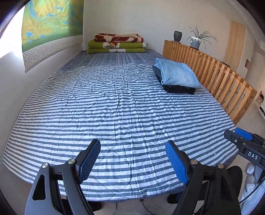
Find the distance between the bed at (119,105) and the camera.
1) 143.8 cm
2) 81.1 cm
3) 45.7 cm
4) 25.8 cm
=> 3)
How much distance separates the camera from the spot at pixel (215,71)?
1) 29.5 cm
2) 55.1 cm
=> 2)
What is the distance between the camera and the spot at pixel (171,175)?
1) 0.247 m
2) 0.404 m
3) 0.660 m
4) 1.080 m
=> 1)
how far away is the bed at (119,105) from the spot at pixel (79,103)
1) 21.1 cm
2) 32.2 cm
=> 1)
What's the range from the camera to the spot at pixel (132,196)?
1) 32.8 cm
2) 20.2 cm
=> 2)
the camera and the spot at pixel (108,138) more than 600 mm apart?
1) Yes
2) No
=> 2)
